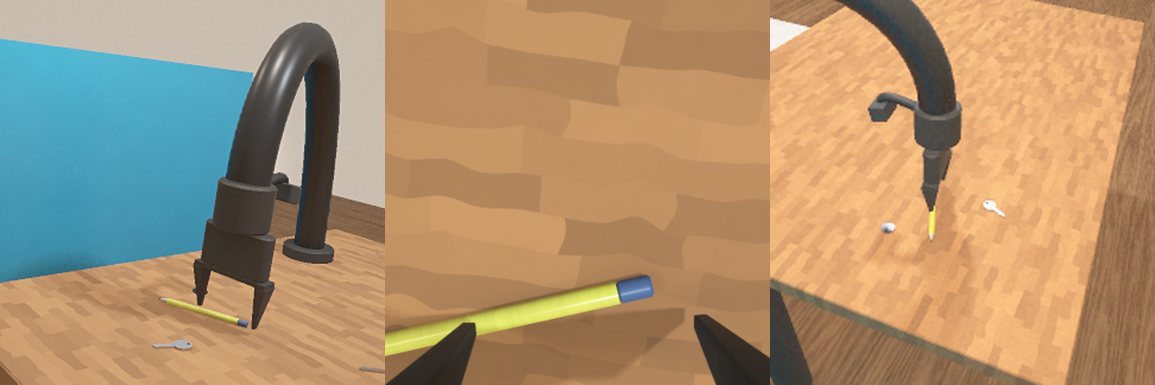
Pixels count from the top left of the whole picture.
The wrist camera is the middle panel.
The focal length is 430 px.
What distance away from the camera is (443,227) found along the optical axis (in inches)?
5.97

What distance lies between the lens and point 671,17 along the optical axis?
0.133 metres

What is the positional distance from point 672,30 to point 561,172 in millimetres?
58

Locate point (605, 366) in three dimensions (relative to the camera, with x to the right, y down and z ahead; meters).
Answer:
(0.011, 0.066, 0.164)

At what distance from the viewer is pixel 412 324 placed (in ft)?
0.530

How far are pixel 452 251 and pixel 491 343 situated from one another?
39mm

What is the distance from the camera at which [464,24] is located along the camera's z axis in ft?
0.442

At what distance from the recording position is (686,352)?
16.2cm

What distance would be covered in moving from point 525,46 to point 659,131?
0.052 meters

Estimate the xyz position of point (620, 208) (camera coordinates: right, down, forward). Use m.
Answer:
(0.015, 0.005, 0.149)

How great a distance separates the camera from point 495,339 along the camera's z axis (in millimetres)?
163

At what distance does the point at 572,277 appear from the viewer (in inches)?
6.12

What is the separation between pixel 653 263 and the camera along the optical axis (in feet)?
0.503

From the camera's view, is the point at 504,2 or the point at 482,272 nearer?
the point at 504,2

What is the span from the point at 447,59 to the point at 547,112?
37mm
